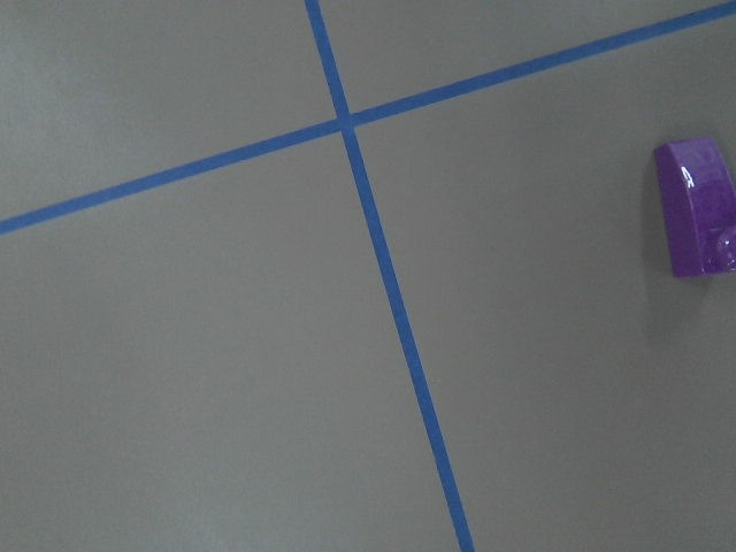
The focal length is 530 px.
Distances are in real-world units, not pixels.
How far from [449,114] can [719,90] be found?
199 millimetres

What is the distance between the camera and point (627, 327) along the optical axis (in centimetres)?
38.9

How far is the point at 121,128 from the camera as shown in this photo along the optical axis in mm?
409

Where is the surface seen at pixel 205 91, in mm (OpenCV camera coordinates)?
(-124, -143, 407)

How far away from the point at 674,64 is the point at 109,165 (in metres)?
0.43

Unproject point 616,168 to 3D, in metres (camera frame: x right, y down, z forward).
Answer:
(0.183, -0.082, 0.393)

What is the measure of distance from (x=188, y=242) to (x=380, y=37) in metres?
0.21

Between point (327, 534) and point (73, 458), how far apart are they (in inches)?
7.91

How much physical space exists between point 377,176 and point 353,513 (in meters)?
0.25

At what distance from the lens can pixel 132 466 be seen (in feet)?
1.32

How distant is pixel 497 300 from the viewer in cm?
39.3

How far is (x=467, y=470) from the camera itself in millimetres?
391

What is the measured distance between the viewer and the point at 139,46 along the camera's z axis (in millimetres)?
410

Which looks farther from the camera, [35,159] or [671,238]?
[35,159]

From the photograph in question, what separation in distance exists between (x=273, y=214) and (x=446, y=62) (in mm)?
172

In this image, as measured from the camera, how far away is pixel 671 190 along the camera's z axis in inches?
14.89

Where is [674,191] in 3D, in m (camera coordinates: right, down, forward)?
(0.214, -0.062, 0.374)

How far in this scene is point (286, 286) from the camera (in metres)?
0.40

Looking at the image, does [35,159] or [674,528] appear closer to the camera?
[674,528]

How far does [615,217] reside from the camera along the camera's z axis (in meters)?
0.39
